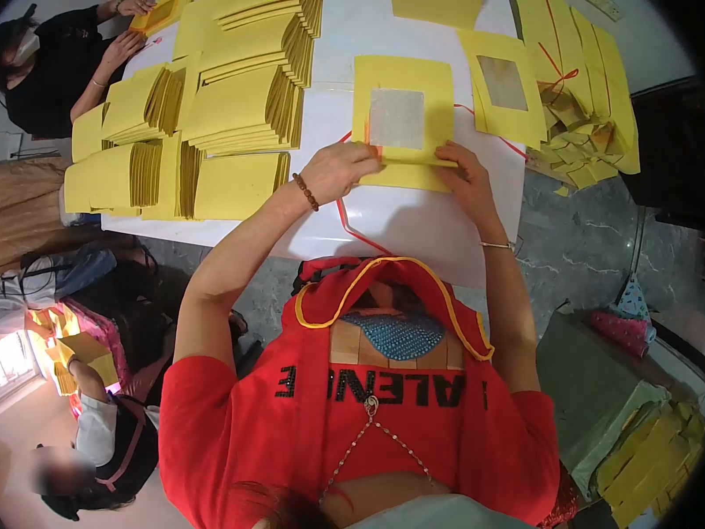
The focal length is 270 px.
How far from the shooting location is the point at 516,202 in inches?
16.16

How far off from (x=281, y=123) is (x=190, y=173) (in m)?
0.206

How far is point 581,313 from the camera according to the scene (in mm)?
1320

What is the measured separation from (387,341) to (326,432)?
90mm

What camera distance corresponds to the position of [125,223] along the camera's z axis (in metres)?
0.502

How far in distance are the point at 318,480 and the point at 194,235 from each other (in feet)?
1.622

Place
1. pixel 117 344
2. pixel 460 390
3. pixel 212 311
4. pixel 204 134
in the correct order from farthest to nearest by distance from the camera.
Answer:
pixel 117 344 → pixel 204 134 → pixel 212 311 → pixel 460 390

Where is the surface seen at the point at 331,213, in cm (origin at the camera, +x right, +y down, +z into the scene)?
(-3.8, -9.3, 49.0)

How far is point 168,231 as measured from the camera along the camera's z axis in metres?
0.484

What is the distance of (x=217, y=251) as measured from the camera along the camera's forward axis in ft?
1.019

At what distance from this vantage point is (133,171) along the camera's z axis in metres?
0.324

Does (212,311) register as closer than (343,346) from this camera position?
No

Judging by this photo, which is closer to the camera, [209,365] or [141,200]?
[209,365]

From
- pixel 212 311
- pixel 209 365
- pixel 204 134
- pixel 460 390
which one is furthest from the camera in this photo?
pixel 204 134

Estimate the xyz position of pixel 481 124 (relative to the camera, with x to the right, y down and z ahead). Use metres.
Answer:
(0.224, -0.236, 0.378)

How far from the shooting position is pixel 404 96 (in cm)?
36.2

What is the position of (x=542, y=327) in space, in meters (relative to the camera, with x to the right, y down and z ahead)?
(1.239, 0.397, 1.408)

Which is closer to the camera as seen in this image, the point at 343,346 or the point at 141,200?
the point at 343,346

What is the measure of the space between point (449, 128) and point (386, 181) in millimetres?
138

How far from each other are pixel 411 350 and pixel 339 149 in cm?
25.7

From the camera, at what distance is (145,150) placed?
0.339 metres

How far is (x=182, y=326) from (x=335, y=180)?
25.6 cm

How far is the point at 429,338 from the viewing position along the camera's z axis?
0.220 metres
